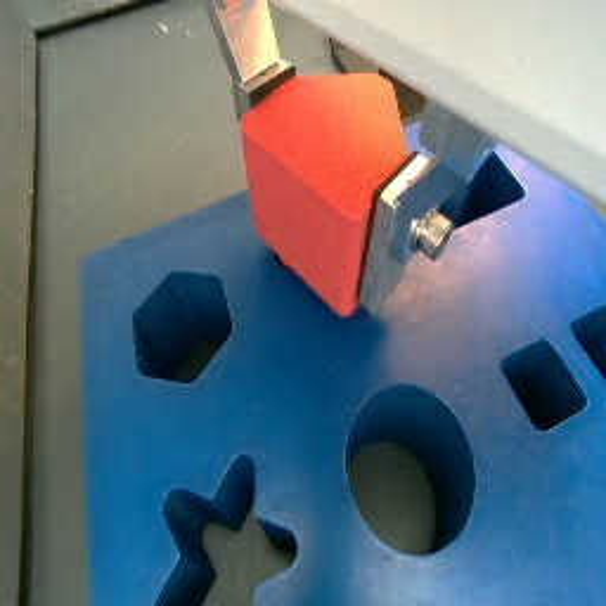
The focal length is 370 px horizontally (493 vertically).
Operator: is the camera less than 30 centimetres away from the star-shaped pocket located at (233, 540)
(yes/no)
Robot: Yes.
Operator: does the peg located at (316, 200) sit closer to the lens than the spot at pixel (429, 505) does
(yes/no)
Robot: Yes.
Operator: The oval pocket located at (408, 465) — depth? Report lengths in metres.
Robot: Around 0.173 metres.
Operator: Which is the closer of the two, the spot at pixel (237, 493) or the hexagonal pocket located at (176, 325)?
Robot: The spot at pixel (237, 493), by the look of it.
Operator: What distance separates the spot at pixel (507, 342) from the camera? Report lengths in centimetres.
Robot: Its depth is about 14.3 centimetres.
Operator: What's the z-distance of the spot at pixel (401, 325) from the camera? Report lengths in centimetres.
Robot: Depth: 14.8 centimetres.
